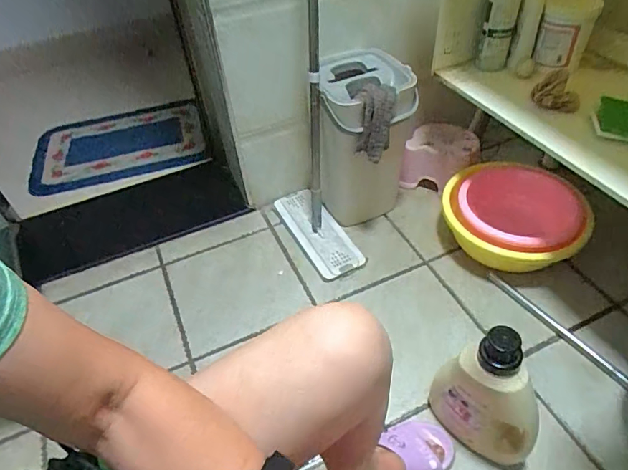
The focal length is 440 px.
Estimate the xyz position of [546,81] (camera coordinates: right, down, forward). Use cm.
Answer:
(45.8, -30.2, 87.1)

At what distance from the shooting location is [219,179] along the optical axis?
4.598ft

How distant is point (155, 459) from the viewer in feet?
1.129

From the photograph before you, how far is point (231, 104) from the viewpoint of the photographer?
1.080 meters

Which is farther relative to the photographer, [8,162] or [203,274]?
[8,162]

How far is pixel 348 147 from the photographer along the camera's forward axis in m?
1.018

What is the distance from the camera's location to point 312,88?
0.964 m

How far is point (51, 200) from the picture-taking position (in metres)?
1.373

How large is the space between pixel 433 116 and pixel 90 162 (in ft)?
3.782

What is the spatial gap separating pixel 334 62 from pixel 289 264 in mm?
513

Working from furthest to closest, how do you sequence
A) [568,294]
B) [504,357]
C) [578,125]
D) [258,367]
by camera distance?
[568,294] → [578,125] → [504,357] → [258,367]

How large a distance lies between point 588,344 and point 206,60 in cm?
107.2

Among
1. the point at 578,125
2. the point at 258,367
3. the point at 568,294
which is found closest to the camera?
the point at 258,367

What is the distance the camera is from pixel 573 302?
1013mm

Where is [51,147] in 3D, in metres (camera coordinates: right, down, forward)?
(-0.901, -0.299, 1.519)

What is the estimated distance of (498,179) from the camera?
3.951 ft

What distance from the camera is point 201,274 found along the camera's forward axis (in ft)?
3.751

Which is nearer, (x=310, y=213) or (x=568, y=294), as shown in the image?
(x=568, y=294)

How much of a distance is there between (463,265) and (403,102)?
1.423ft

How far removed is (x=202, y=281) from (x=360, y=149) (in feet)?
1.695

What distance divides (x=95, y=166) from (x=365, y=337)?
1.363 meters

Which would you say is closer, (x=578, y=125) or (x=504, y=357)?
(x=504, y=357)

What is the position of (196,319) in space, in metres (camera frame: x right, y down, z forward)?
(-0.284, 0.205, 1.069)
